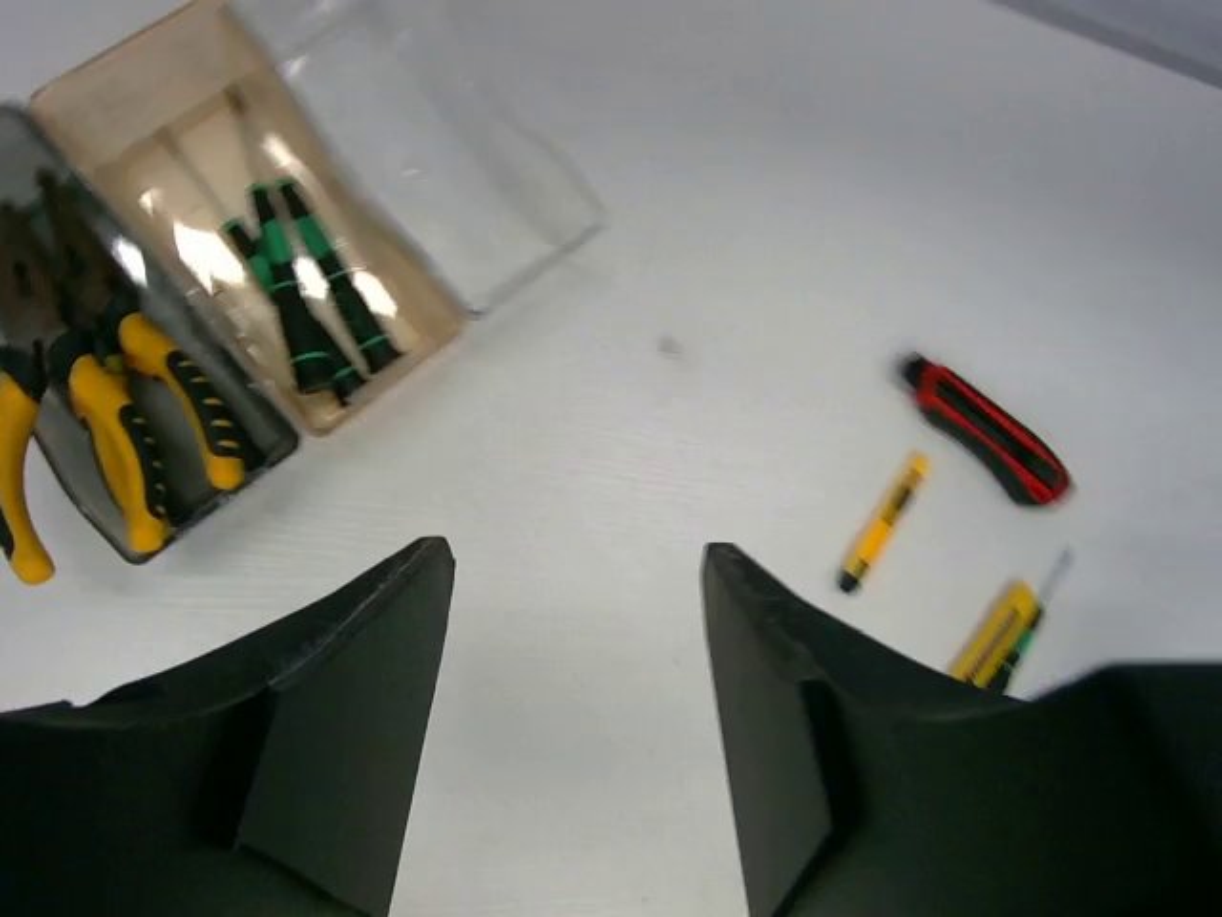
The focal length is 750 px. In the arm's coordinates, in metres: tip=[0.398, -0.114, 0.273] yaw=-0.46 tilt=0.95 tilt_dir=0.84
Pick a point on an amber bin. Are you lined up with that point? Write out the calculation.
Amber bin: pixel (144, 134)
Spot straight below the gripper: (426, 513)
Gap right in the picture ≈ -0.127 m
Gap up in the picture ≈ 0.169 m
Picture right, in the arm's axes = (cos(yaw), sin(yaw)) = (cos(-0.46), sin(-0.46)) = (0.896, -0.444)
Picture up, in the arm's axes = (-sin(yaw), cos(yaw)) = (0.444, 0.896)
Move = gap right × picture right + gap up × picture up = -0.127 × (0.896, -0.444) + 0.169 × (0.444, 0.896) = (-0.039, 0.208) m
Target = tip + move = (0.398, -0.114) + (-0.039, 0.208) = (0.359, 0.094) m
Distance to move = √((-0.039)² + 0.208²) = 0.212 m
Lined up (within 0.02 m)? 0.212 ≥ 0.02, so no
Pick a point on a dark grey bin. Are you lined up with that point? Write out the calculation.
Dark grey bin: pixel (58, 287)
Spot straight below the gripper: (426, 513)
Gap right in the picture ≈ -0.154 m
Gap up in the picture ≈ 0.095 m
Picture right, in the arm's axes = (cos(yaw), sin(yaw)) = (cos(-0.46), sin(-0.46)) = (0.896, -0.444)
Picture up, in the arm's axes = (-sin(yaw), cos(yaw)) = (0.444, 0.896)
Move = gap right × picture right + gap up × picture up = -0.154 × (0.896, -0.444) + 0.095 × (0.444, 0.896) = (-0.096, 0.153) m
Target = tip + move = (0.398, -0.114) + (-0.096, 0.153) = (0.302, 0.039) m
Distance to move = √((-0.096)² + 0.153²) = 0.181 m
Lined up (within 0.02 m)? 0.181 ≥ 0.02, so no
